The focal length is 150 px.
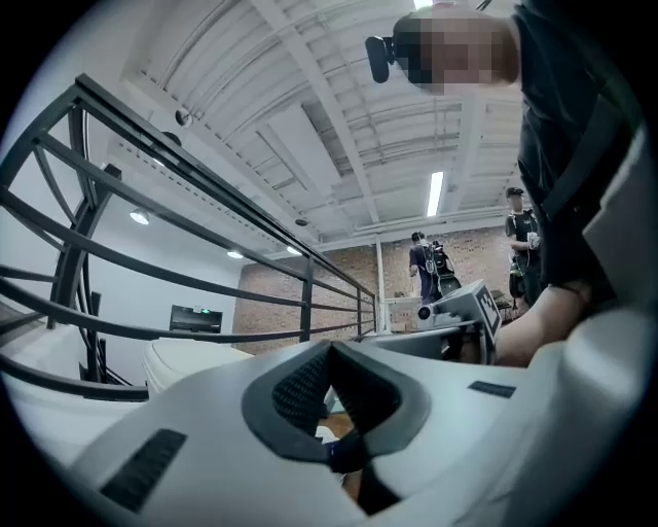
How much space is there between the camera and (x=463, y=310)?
5.85 inches

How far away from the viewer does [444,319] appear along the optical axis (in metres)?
0.157

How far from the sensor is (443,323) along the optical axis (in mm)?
155

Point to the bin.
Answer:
[190, 360]
